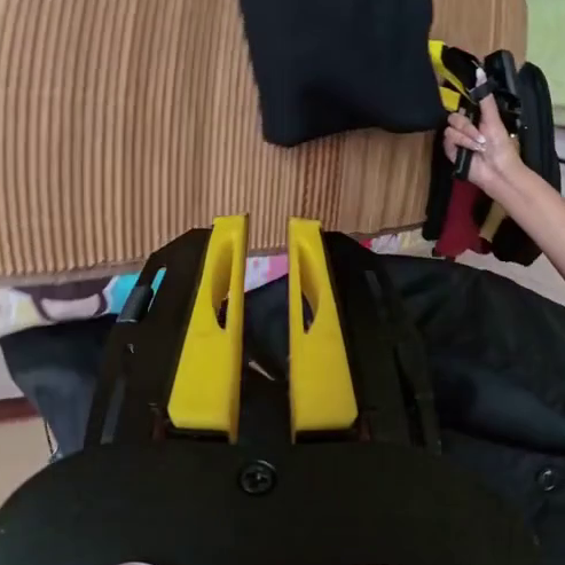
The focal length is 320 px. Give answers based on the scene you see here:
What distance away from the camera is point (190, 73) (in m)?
0.24

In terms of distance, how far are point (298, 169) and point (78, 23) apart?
276mm

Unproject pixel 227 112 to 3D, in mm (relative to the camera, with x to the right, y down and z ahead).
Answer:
(-54, -165, 284)

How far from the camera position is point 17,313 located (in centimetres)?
22.7

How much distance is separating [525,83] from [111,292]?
81.6cm

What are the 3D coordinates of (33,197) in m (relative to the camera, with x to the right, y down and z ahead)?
(-0.198, -0.060, 0.204)

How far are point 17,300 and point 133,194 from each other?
141mm

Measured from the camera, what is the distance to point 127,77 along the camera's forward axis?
0.21 m

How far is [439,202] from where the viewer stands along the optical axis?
2.112 feet

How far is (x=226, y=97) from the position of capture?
277mm

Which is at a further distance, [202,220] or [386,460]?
[202,220]

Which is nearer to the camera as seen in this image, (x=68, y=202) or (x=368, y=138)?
(x=68, y=202)

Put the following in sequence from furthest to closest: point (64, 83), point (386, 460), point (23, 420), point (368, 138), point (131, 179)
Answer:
point (23, 420), point (368, 138), point (131, 179), point (64, 83), point (386, 460)

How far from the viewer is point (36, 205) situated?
0.21 metres

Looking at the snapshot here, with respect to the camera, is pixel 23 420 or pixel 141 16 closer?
pixel 141 16

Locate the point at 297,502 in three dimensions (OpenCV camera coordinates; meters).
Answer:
(0.003, 0.038, 0.050)

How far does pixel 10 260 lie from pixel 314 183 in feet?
1.11

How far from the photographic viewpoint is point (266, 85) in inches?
11.05

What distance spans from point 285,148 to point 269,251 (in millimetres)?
121

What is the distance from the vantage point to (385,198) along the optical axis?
1.696 feet

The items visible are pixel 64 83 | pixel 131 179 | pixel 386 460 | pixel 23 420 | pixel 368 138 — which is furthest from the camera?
pixel 23 420

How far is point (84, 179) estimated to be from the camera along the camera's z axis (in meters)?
0.23

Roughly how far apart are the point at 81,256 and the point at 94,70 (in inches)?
6.17
